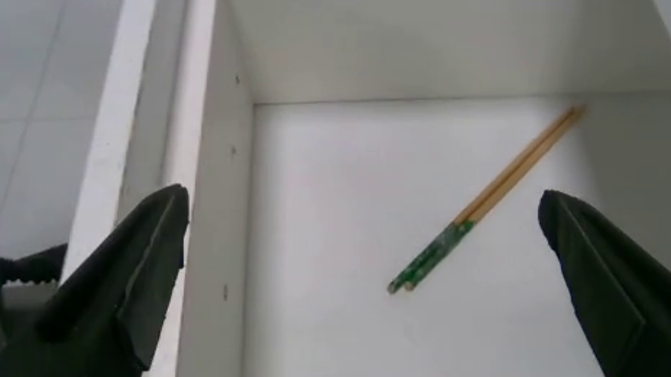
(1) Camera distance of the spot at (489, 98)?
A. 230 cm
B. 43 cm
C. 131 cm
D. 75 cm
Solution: B
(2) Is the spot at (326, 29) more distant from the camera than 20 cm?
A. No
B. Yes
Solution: B
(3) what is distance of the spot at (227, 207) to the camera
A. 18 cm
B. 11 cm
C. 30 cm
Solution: C
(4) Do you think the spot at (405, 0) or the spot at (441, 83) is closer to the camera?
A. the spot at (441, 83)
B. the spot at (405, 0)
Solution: B
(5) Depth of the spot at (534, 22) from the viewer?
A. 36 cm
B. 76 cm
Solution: A
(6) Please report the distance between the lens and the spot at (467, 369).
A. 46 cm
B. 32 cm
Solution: B
